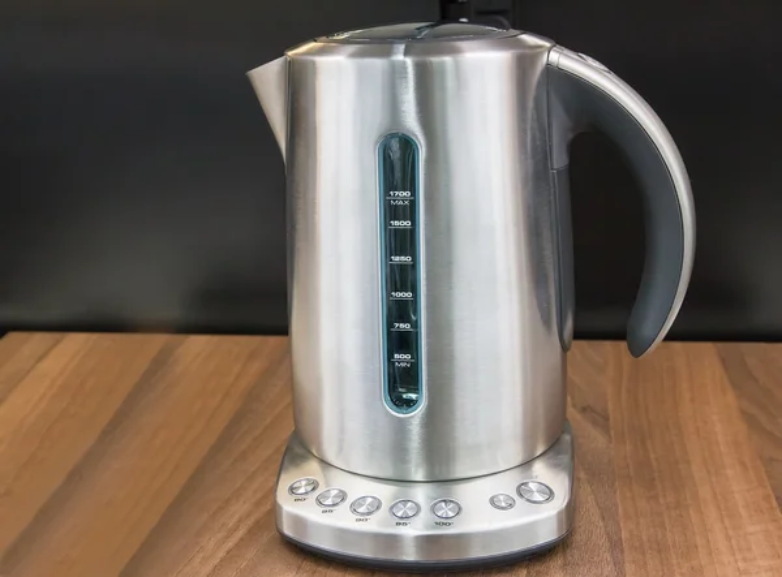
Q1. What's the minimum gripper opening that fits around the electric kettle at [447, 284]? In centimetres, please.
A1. 18.9cm

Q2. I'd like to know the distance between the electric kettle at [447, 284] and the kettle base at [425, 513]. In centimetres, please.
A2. 11.1cm

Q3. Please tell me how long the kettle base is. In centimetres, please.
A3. 14.3cm

